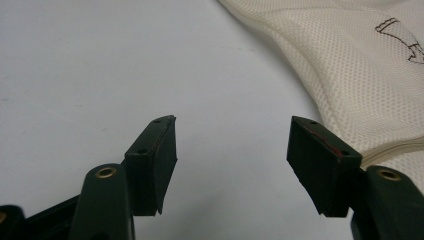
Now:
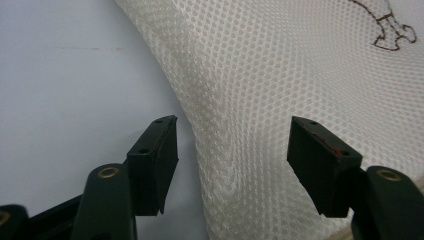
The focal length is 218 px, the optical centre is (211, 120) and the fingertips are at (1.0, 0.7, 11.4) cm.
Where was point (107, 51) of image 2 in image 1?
[246, 52]
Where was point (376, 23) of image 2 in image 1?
[408, 48]
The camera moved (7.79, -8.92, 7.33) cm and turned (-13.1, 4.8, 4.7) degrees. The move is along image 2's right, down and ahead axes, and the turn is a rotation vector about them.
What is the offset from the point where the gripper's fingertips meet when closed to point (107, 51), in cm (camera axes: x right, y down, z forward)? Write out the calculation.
Same point in image 1: (246, 52)
Lens distortion: small
With the camera's turn undone = (246, 52) rotated by (13.1, -4.8, -4.7) degrees = (222, -9)
Parallax in x = 222 − 107 = 115 px
Pixels from centre = 222 − 211 = 11 px
Depth = (focal length × move right − pixels from centre × move ahead) ÷ parallax = (218 × 7.79 − 11 × 7.33) ÷ 115 = (1698.22 − 80.63) ÷ 115 = 1617.59 ÷ 115 = 14.1 cm
Right of the camera = (x − centre x) × depth ÷ focal length = (107 − 211) × 14.1 ÷ 218 = -6.7 cm
Down from the camera = (y − centre y) × depth ÷ focal length = (51 − 120) × 14.1 ÷ 218 = -4.5 cm
Offset = (right, down, depth) − fingertips = (-6.7, -4.5, 14.1) − (1.0, 0.7, 11.4) = (-7.7, -5.2, 2.7) cm
Between the fingers? no
